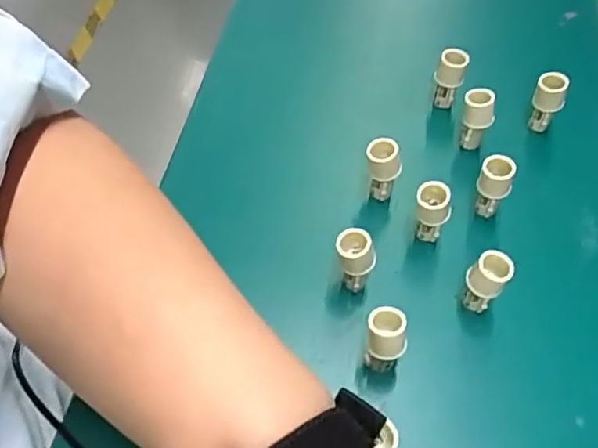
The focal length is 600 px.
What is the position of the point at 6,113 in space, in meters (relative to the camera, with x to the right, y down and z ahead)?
(-0.105, -0.040, 0.216)

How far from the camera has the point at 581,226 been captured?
371 millimetres

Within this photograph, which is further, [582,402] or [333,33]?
[333,33]

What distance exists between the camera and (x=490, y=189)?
1.175ft

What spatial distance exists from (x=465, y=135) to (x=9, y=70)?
0.28 meters

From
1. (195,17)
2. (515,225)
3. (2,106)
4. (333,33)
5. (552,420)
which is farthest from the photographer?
(195,17)

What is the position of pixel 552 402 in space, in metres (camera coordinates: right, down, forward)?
(0.134, 0.095, 0.317)

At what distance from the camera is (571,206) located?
38.4cm

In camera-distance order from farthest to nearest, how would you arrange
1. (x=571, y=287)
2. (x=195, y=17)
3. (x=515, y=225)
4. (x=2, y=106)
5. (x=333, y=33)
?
(x=195, y=17) > (x=333, y=33) > (x=515, y=225) > (x=571, y=287) > (x=2, y=106)

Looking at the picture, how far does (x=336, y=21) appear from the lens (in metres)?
1.23

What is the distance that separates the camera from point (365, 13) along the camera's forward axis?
1.12 meters

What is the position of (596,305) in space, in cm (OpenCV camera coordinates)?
(16.9, 4.6, 34.0)

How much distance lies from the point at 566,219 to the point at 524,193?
1.49 inches

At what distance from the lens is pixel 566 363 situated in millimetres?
325

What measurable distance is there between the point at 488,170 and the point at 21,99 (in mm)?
251

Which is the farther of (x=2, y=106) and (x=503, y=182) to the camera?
(x=503, y=182)

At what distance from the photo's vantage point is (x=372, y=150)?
35.9 centimetres

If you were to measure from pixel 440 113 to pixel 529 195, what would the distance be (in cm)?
8.8

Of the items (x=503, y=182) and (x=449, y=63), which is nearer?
(x=503, y=182)

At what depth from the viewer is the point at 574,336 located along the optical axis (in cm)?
33.2

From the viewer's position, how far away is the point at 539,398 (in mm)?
319

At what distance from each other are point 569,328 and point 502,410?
0.06m

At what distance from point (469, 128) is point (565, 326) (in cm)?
14.1
